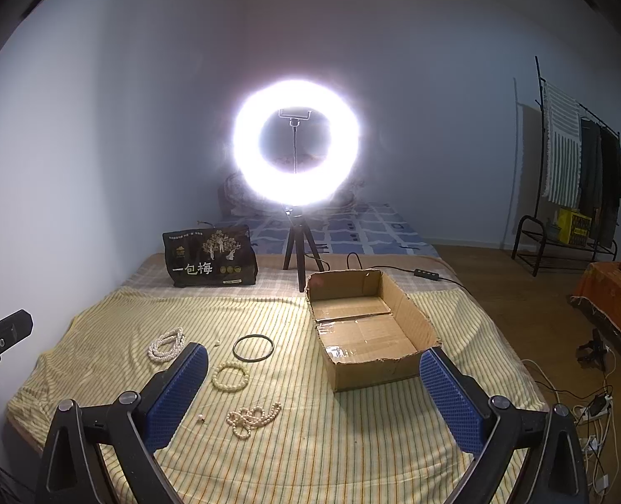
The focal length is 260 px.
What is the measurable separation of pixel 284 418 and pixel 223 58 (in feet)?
5.547

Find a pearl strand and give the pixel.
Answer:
(253,419)

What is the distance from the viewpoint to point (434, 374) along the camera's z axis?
0.086 m

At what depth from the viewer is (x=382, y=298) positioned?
0.531 meters

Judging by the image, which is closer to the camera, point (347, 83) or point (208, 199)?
point (208, 199)

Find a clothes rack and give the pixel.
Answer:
(577, 168)

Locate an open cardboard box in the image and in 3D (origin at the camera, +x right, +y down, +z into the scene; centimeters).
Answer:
[368, 326], at (10.8, 13.7, 45.1)

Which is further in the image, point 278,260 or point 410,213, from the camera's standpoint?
point 410,213

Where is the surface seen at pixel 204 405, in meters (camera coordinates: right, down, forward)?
(-0.150, 0.212, 0.290)

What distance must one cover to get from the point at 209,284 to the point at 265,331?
9.59 inches

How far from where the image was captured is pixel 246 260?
23.96 inches

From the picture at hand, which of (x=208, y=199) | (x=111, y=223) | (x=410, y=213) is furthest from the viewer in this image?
(x=410, y=213)

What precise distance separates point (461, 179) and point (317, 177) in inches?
64.92

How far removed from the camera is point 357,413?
283 millimetres

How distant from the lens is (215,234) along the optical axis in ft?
1.927

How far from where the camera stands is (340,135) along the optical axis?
1.689ft

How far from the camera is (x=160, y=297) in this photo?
555 millimetres

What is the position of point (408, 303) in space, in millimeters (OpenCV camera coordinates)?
(175, 90, 427)

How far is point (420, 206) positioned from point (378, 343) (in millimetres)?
1648

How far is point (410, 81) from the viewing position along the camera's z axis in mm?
1436
